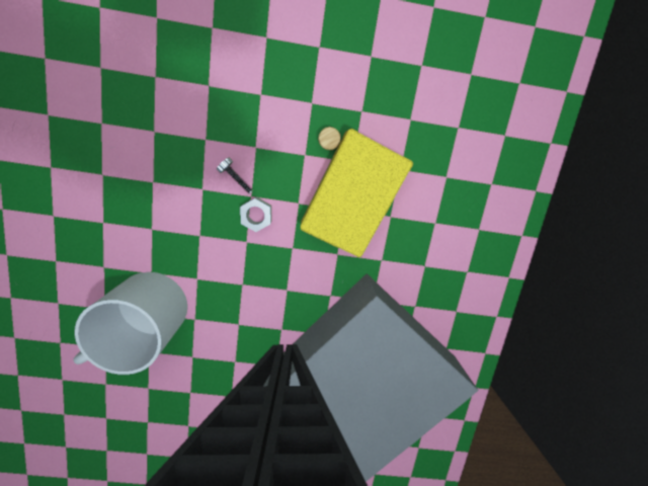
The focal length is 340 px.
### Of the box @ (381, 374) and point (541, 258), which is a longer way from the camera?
point (541, 258)

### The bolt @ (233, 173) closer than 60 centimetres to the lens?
yes

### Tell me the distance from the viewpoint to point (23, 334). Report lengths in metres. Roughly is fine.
0.42 metres

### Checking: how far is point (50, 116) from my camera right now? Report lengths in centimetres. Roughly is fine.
36 centimetres

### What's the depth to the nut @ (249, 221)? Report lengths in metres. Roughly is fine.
0.38 metres

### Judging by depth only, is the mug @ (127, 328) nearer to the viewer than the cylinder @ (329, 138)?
no

